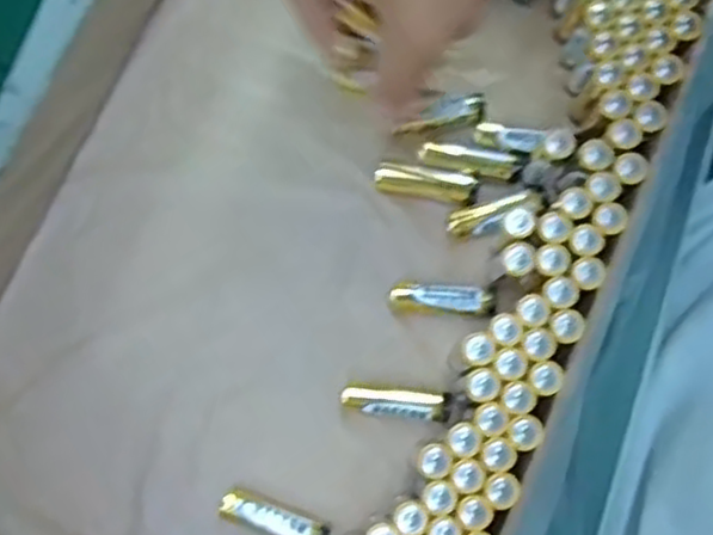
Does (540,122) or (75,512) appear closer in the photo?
(75,512)

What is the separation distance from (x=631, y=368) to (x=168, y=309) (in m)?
0.214

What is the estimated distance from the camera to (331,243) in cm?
40.1

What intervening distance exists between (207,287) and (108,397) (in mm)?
66

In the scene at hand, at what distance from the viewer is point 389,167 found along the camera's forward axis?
0.402m

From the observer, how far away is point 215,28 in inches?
16.58

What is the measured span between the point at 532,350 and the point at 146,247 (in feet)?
0.587

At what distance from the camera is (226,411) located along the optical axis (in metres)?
0.389

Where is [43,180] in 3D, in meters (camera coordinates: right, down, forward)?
(-0.145, -0.040, 0.395)

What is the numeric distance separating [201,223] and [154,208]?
2.3 cm

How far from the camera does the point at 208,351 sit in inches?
15.37

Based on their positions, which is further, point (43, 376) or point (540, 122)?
point (540, 122)

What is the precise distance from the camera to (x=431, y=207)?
0.411 meters

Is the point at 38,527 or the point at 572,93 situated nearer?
the point at 38,527

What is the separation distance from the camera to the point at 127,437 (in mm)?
382

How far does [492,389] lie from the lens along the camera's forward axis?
0.347 metres

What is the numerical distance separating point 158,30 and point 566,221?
21.6 centimetres

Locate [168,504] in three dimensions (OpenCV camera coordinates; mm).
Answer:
(-83, 105, 379)

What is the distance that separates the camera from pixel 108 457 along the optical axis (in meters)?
0.380

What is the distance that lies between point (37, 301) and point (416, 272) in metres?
0.175

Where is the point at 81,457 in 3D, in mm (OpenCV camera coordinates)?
(-122, 84, 378)
